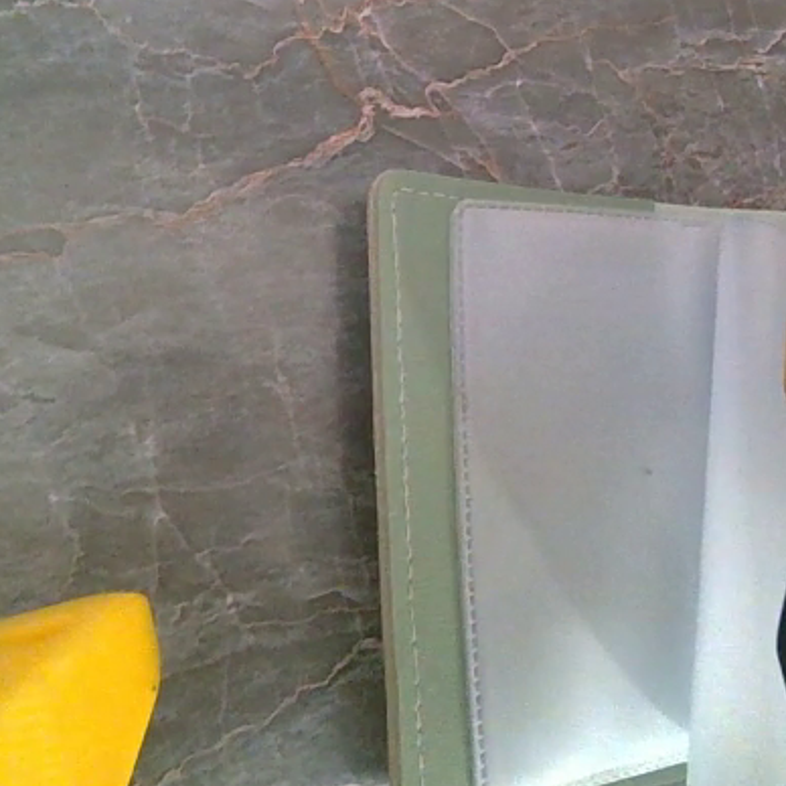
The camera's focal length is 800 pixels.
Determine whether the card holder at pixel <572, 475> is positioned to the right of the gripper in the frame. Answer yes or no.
Yes
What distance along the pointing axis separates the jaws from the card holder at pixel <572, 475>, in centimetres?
4.1 cm
